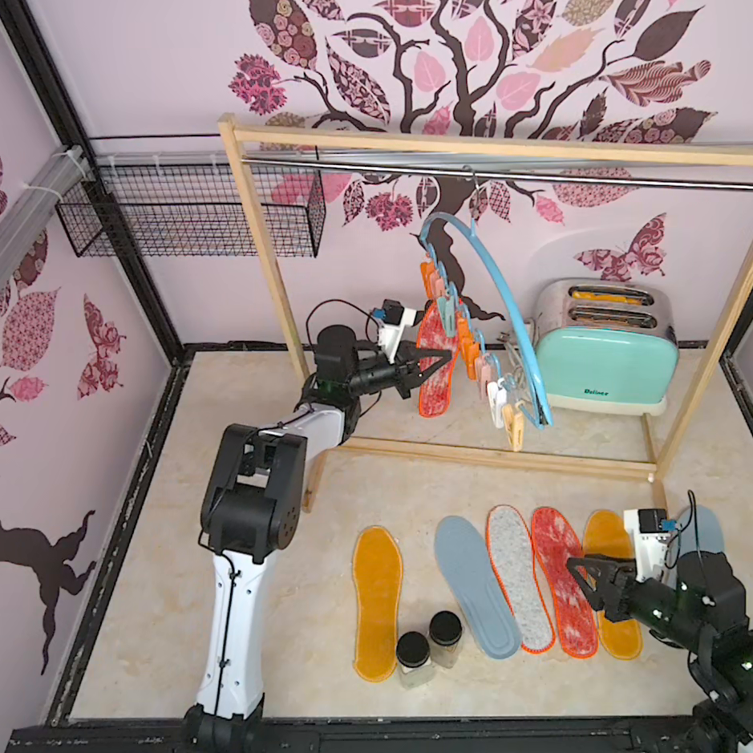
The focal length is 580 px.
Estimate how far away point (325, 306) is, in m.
0.792
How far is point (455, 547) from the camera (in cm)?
95.2
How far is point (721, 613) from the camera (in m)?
0.621
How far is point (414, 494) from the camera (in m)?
1.014
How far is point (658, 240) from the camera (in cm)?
109.6
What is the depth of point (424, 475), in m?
1.048
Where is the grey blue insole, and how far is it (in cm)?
(459, 543), 95.4 cm
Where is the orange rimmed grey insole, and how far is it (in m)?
(508, 534), 0.956 m
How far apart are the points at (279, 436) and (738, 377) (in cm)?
102.9
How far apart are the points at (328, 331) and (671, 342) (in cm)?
59.0
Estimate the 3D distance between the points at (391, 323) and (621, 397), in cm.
47.7
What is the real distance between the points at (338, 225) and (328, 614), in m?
0.672
